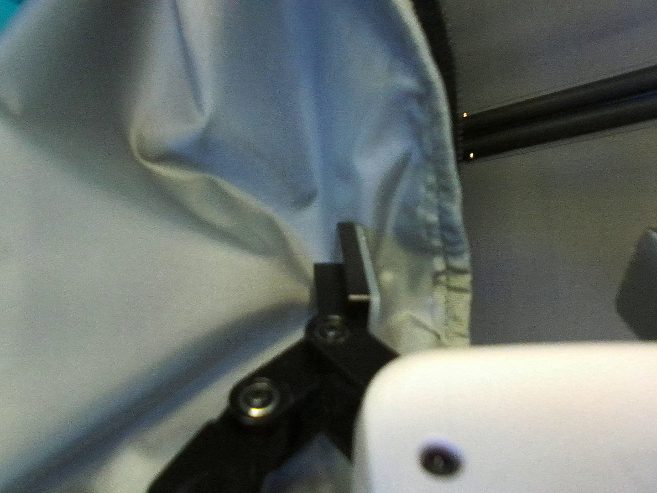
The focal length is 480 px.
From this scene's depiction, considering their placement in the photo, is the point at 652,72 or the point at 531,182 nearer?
the point at 652,72

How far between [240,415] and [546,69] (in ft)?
1.718

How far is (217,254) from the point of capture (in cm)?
15.4

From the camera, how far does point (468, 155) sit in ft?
1.827

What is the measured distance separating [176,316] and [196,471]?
69 millimetres

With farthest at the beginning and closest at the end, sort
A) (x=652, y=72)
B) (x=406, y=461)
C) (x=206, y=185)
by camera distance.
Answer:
(x=652, y=72)
(x=206, y=185)
(x=406, y=461)

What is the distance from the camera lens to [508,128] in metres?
0.528

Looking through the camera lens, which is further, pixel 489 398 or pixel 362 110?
pixel 362 110

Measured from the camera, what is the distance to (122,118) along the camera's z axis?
0.496 ft

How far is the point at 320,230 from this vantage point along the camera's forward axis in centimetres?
15.8

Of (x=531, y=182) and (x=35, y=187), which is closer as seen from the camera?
(x=35, y=187)

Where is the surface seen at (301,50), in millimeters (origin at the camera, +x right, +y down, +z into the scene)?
(-8, -60, 145)

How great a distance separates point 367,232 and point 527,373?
0.078 meters

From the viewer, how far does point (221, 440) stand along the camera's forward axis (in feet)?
0.290

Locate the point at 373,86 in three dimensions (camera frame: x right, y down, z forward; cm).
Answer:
(1.3, -4.7, 14.0)

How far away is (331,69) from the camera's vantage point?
0.474ft

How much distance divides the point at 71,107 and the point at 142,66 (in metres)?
0.025

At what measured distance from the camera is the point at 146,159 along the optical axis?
155mm

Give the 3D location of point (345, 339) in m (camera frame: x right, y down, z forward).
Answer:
(0.004, 0.020, 0.102)

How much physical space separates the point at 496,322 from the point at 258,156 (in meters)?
0.442

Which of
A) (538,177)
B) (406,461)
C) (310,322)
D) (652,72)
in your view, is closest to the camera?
(406,461)

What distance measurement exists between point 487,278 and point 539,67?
227 millimetres

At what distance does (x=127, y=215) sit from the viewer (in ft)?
0.496
